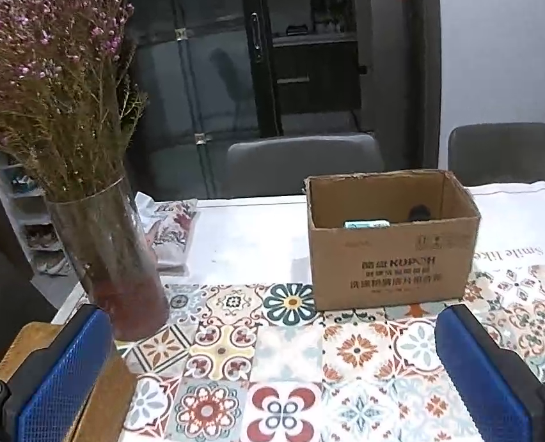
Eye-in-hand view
[request] Which is the closer of the two, pixel [235, 35] or pixel [64, 112]? Reply in plain English.
[reply] Pixel [64, 112] is the nearer one.
[request] Pixel [534, 3] and pixel [446, 260]: which is further from the camera? Reply in plain English.
[reply] I'd go with pixel [534, 3].
[request] Quick one: pixel [537, 356] or pixel [142, 315], which is farther out from the camera? Reply in plain English.
[reply] The more distant is pixel [142, 315].
[request] Calculate the distance from pixel [446, 260] to pixel [141, 64]. Reply in plain English.
[reply] ~164.0 centimetres
[request] Would you say pixel [141, 64] lies more than 300 centimetres from where the camera is?
[reply] no
